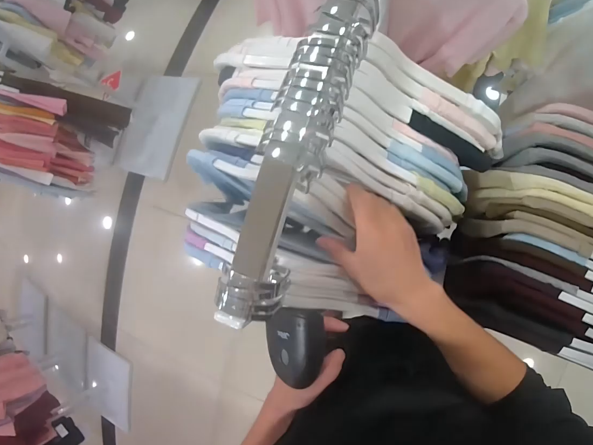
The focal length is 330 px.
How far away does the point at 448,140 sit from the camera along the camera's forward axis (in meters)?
0.407

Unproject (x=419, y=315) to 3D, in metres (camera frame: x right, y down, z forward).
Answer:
(0.132, 0.101, 0.334)

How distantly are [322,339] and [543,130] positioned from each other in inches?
16.71

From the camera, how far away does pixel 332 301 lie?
0.378m

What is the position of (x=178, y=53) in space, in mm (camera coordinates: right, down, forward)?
(-724, -996, 1703)

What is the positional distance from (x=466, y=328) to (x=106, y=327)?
2.122m

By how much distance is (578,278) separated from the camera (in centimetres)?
31.3

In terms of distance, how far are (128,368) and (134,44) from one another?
79.23 inches

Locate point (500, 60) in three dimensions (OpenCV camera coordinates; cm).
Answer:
(32.5, -27.8, 42.8)

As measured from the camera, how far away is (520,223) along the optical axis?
38.7 centimetres

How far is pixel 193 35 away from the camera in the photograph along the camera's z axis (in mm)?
1685

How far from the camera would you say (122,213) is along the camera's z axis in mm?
1856

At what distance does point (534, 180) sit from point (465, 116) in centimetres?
13.6

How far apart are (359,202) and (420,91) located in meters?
0.183

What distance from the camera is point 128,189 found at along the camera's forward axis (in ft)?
5.988

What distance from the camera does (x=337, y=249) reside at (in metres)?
0.378

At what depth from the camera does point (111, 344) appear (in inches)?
69.79

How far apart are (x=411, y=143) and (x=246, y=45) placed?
0.948 feet
